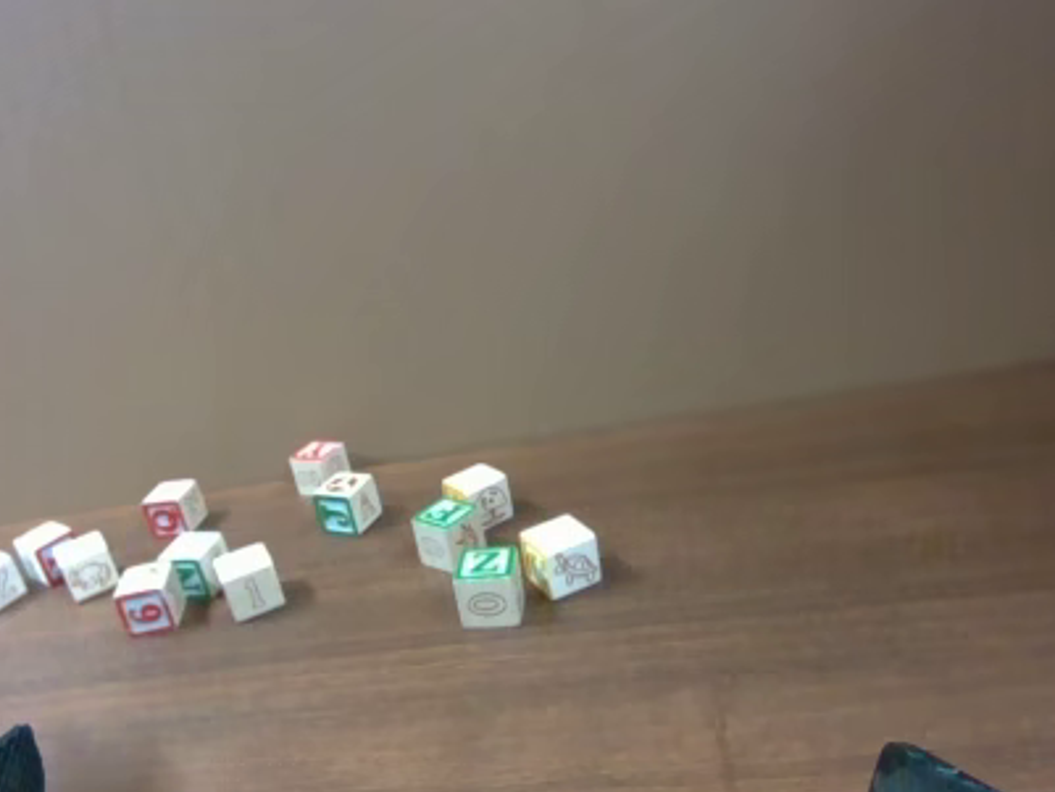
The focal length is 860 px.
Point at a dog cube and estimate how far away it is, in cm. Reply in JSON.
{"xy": [559, 543], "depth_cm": 43.9}
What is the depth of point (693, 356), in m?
0.601
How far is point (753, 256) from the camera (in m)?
0.567
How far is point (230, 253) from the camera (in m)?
0.582
